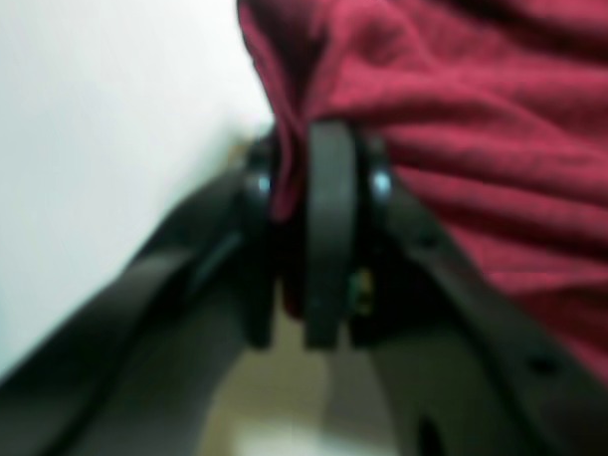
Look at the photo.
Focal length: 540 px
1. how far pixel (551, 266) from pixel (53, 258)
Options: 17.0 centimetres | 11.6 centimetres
17.0 centimetres
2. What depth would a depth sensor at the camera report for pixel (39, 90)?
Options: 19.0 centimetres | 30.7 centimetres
19.0 centimetres
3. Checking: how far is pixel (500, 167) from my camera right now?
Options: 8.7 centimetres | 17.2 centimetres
17.2 centimetres
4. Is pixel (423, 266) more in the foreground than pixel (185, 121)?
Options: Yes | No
Yes
